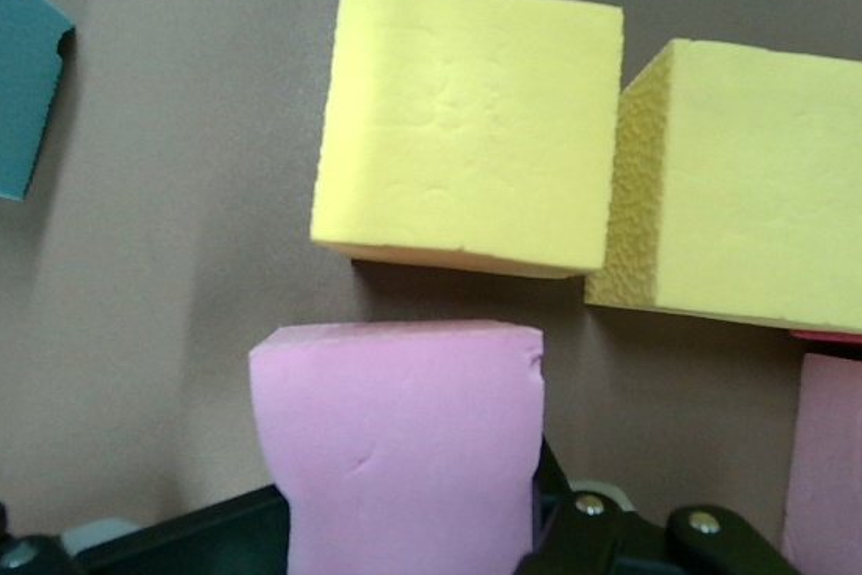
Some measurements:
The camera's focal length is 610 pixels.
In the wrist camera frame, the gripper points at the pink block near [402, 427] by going up.
